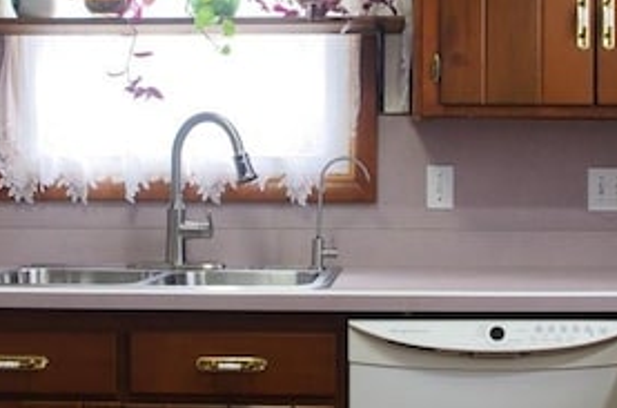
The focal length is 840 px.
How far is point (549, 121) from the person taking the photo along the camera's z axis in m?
2.33

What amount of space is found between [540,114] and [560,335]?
2.11ft

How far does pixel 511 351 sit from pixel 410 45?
998mm

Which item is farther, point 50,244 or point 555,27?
point 50,244

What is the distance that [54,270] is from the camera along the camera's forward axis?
248cm

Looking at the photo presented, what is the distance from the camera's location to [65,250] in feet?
8.39

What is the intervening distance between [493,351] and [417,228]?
2.25 ft

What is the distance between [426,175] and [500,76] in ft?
1.36

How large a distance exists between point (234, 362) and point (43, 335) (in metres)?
0.43

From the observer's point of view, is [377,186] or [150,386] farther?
[377,186]

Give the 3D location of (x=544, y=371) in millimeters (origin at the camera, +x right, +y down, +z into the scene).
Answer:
(514, 362, 1796)

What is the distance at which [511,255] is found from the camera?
2396 millimetres

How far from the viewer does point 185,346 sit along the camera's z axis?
1917mm

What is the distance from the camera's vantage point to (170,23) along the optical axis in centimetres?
233

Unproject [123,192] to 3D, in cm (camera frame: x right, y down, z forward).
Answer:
(-53, -4, 252)

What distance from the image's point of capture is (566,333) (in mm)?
1783

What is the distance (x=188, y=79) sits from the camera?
8.12 ft

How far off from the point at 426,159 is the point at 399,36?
369mm

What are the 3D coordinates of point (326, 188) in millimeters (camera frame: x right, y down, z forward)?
(56, -47, 2444)

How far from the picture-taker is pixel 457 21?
7.02ft

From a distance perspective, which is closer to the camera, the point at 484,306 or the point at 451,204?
the point at 484,306
